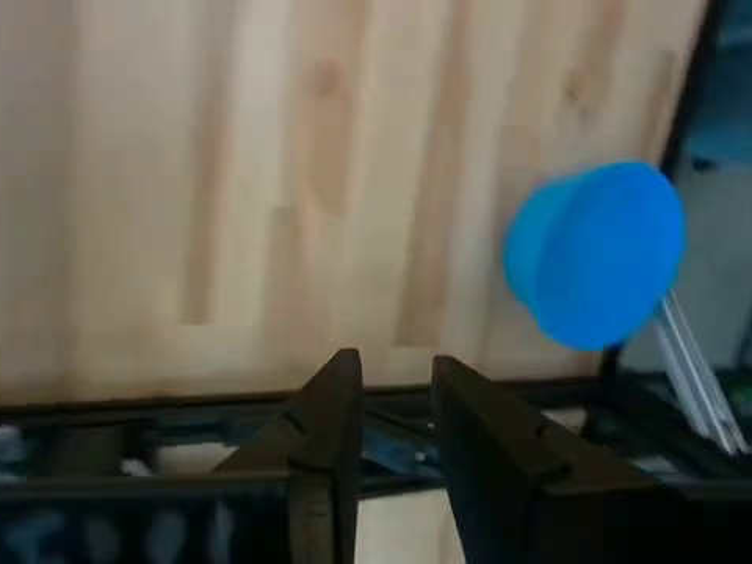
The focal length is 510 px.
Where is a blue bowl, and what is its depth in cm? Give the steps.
Location: (597, 229)
Endpoints: (528, 307), (674, 191)
Size in the image = sqrt((674 - 528)^2 + (307 - 191)^2) = 186 px
Actual size ≈ 11.5 cm
Distance = focal length * actual size / size in the image = 510 * 11.5 / 186 = 31.5 cm
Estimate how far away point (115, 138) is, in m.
0.241
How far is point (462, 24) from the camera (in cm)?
28.1
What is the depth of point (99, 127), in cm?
23.7
